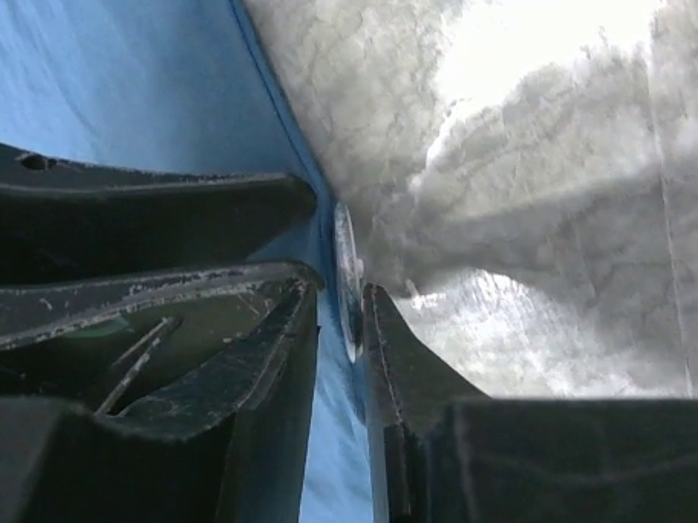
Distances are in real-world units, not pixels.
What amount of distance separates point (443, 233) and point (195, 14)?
3.96 inches

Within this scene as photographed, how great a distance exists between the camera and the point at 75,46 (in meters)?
0.241

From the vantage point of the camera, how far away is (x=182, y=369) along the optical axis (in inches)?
6.48

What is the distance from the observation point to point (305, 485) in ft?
0.855

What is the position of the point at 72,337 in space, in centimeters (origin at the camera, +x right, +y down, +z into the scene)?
(-6.5, 1.8, 14.4)

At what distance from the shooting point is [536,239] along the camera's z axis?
13.2 centimetres

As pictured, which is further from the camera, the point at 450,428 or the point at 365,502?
the point at 365,502

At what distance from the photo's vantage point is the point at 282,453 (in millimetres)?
90

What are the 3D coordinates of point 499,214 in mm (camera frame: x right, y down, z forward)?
(34, -11, 136)

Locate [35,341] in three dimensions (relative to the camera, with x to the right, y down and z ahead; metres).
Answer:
(-0.072, 0.018, 0.141)

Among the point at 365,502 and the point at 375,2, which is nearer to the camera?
the point at 375,2

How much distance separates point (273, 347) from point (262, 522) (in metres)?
0.032

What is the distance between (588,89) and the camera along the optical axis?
110 millimetres

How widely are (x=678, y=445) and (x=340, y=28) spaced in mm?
132

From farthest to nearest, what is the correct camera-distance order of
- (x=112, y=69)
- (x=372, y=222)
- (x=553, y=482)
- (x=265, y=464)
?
(x=112, y=69) → (x=372, y=222) → (x=265, y=464) → (x=553, y=482)

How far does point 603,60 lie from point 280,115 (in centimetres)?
9.0

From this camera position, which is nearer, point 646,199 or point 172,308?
point 646,199

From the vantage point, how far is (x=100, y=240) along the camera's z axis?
181mm

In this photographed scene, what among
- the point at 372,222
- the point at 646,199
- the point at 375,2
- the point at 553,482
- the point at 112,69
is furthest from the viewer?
the point at 112,69

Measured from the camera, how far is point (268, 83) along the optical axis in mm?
167

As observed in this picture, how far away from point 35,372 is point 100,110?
0.136 metres

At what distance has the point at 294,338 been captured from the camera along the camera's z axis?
0.353ft

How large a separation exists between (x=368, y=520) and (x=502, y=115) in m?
0.173
